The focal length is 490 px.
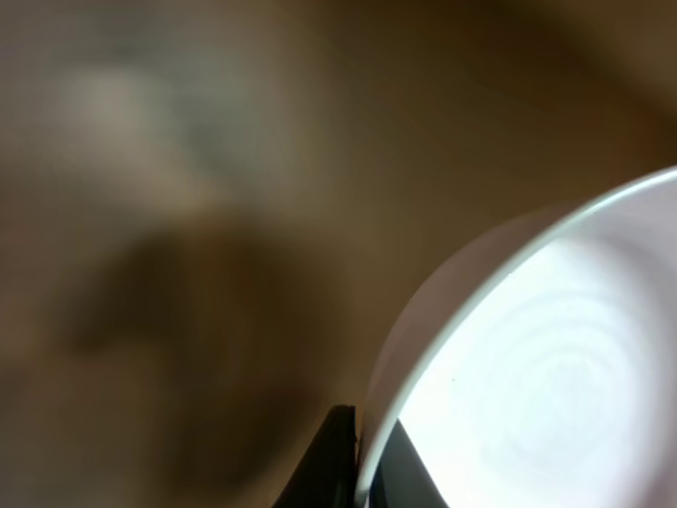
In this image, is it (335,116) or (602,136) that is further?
(602,136)

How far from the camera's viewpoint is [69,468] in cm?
19.5

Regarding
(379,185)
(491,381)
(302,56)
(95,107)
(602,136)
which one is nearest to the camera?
(491,381)

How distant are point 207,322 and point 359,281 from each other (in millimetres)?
78

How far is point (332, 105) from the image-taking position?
227mm

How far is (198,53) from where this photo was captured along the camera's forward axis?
0.195m

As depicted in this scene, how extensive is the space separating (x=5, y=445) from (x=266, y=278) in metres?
0.114

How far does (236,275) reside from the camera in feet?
0.713

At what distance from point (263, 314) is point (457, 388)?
0.423 feet

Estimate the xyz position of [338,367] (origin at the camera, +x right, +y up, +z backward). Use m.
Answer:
(0.000, -0.059, -0.252)

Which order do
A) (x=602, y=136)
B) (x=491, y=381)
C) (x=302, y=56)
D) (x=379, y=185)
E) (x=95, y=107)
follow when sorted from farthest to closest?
(x=602, y=136) > (x=379, y=185) > (x=302, y=56) > (x=95, y=107) > (x=491, y=381)

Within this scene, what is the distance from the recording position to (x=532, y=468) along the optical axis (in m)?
0.123

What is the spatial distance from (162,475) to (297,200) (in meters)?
0.135

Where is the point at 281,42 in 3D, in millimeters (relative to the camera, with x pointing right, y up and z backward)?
(-24, 90, -211)

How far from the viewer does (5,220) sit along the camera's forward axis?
6.78 inches

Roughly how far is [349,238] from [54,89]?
0.134m

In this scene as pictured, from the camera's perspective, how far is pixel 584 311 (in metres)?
0.112

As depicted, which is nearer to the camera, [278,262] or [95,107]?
[95,107]

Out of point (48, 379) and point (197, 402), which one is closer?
point (48, 379)

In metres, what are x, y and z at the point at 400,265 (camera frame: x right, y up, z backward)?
(0.033, -0.006, -0.262)

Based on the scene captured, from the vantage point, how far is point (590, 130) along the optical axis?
32.2cm

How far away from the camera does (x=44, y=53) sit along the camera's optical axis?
0.558 feet
